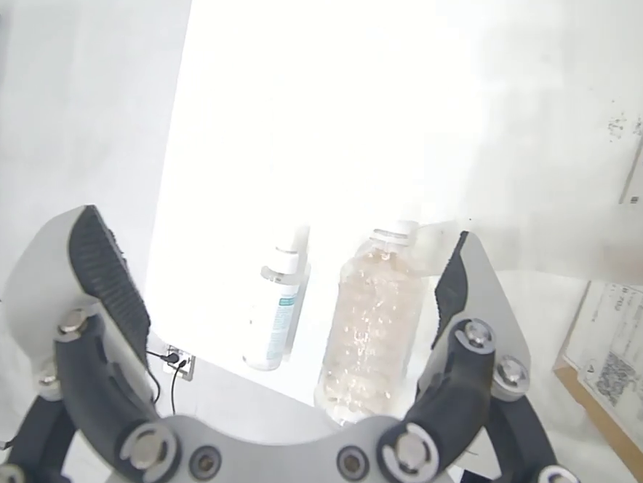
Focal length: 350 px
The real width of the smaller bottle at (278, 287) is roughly 0.040 metres.
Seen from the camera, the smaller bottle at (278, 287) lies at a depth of 0.319 metres.
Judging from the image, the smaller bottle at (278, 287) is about 0.116 metres long.
